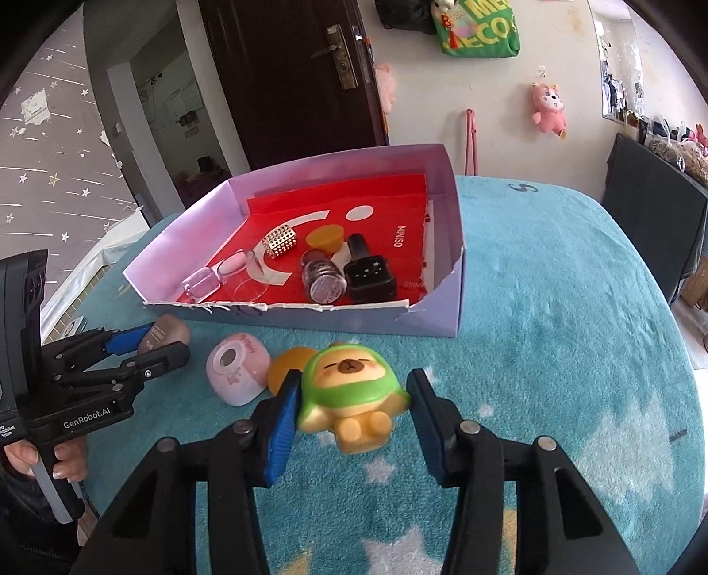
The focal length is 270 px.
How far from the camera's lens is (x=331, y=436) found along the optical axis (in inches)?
5.34

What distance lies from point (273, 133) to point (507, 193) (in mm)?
1116

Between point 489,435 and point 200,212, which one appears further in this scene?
point 200,212

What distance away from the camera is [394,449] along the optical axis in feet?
0.41

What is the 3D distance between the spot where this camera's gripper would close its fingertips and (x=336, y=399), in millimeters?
38

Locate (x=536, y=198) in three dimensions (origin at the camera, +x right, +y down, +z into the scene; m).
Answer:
(0.233, -0.139, 0.269)

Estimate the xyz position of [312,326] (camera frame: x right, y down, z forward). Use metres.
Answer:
(-0.029, 0.013, 0.183)

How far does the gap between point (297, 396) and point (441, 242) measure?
18.9 centimetres

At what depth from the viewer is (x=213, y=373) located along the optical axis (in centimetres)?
15.4

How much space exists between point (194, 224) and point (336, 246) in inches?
8.21

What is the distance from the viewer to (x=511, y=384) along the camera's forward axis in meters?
0.13

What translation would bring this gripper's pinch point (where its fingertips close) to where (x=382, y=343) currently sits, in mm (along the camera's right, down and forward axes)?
(17, -13, 42)

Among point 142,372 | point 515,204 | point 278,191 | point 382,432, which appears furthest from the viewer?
point 278,191

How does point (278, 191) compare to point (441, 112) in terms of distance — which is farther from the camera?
point (441, 112)

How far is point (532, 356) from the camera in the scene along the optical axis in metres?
0.14

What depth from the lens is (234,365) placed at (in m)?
0.15

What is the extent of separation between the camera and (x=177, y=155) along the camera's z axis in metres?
3.46

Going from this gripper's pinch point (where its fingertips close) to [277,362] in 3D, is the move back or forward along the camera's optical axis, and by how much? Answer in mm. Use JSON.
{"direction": "forward", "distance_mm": 29}

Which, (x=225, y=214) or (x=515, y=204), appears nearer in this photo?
(x=515, y=204)

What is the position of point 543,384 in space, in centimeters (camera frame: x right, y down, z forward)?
(10.9, 4.5, 12.4)

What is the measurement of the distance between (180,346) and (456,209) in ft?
0.67

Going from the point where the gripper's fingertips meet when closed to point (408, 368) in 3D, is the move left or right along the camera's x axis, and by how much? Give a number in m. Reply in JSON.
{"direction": "right", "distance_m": 0.031}

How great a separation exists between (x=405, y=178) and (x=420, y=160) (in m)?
0.03

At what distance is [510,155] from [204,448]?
1346mm

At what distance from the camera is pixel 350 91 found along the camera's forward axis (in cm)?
70.0

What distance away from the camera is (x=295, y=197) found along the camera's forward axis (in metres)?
0.33

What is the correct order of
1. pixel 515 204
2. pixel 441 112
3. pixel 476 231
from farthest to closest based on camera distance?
pixel 441 112 → pixel 515 204 → pixel 476 231
